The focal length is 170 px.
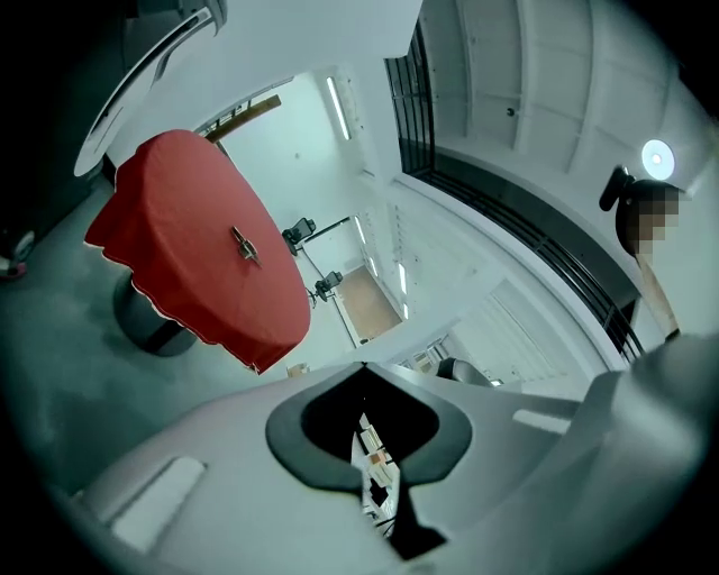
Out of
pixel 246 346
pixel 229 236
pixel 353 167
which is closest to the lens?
pixel 246 346

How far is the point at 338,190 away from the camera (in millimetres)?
3650

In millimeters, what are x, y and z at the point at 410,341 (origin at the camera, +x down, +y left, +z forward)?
(478, -413, 1353)

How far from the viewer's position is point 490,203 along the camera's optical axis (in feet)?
7.670

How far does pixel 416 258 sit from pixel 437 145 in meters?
3.317

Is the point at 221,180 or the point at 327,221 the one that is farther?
the point at 327,221

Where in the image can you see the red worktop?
(170, 212)

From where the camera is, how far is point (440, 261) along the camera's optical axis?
2.878 metres

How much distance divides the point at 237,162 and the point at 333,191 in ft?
6.888

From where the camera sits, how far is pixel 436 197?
83.16 inches

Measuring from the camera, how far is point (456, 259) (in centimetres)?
245.0

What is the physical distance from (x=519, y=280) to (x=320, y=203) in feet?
13.023

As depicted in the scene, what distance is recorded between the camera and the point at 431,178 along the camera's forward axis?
9.847ft

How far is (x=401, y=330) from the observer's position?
55.99 inches

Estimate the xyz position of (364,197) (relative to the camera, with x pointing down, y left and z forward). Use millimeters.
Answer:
(-2247, -80, 4036)

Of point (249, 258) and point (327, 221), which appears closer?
point (249, 258)

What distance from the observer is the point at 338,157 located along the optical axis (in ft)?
10.138

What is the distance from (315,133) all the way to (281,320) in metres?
3.697
